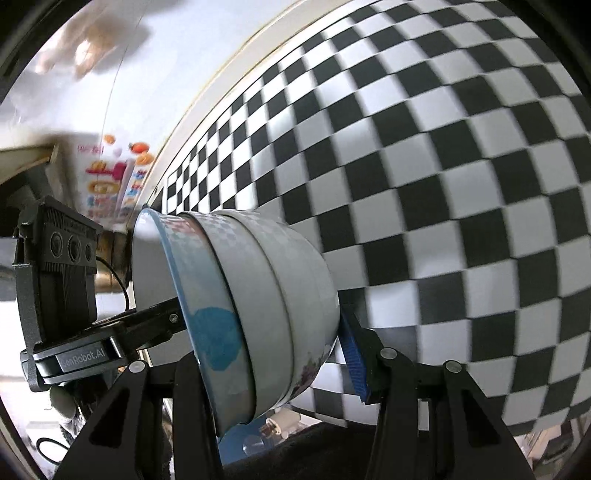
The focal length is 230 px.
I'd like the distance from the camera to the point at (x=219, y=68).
27.9cm.
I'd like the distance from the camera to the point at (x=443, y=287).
13.2cm.
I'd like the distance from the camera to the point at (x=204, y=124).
38.3cm.
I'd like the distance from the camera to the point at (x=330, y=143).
19.1cm.
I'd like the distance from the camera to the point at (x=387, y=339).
16.1cm.
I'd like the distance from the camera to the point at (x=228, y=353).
6.4cm.
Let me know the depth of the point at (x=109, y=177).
51.1cm.
